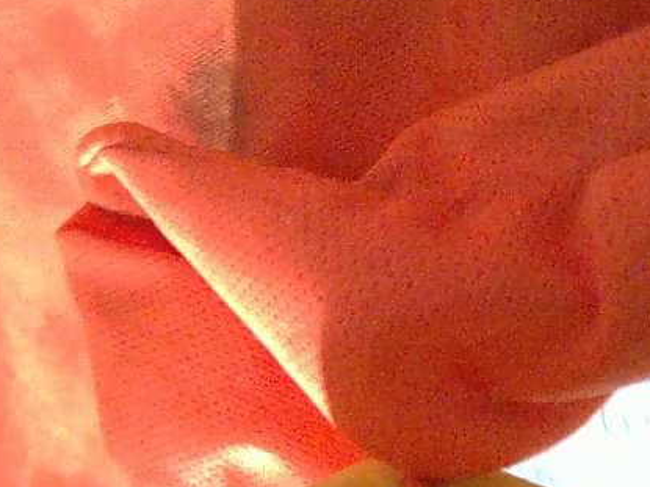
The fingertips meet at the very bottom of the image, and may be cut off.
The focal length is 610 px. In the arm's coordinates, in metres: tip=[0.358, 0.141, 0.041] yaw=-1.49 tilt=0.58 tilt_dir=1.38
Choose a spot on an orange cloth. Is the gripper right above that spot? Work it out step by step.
Orange cloth: pixel (548, 133)
Going straight down, the gripper lands at: (498, 396)
Offset right in the image ≈ 0.013 m
Offset up in the image ≈ 0.052 m
Image right, in the arm's axes = (cos(yaw), sin(yaw)) = (cos(-1.49), sin(-1.49)) = (0.081, -0.997)
Image up, in the arm's axes = (-sin(yaw), cos(yaw)) = (0.997, 0.081)
Move = offset right · image right + offset up · image up = 0.013 · (0.081, -0.997) + 0.052 · (0.997, 0.081) = (0.053, -0.009) m
Goal = tip + move = (0.358, 0.141) + (0.053, -0.009) = (0.411, 0.132) m
Distance to move = √(0.053² + (-0.009)²) = 0.054 m
Lined up (within 0.02 m)? 0.054 ≥ 0.02, so no
